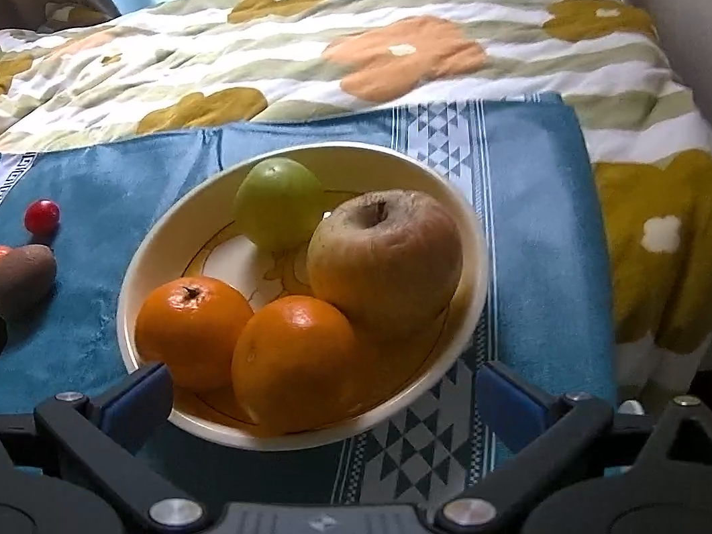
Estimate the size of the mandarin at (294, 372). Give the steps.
True size ≈ 5.6 cm
Endpoints: (294, 296), (294, 431)
Size in the image = 431 − 296 = 135 px
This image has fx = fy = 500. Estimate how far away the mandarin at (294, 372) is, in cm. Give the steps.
Distance = focal length × true size / size in the image = 500 × 5.6 / 135 = 20.7 cm
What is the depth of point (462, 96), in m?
0.708
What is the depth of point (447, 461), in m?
0.204
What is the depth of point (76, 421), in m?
0.078
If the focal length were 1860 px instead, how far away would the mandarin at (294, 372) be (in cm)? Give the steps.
Distance = focal length × true size / size in the image = 1860 × 5.6 / 135 = 77.2 cm
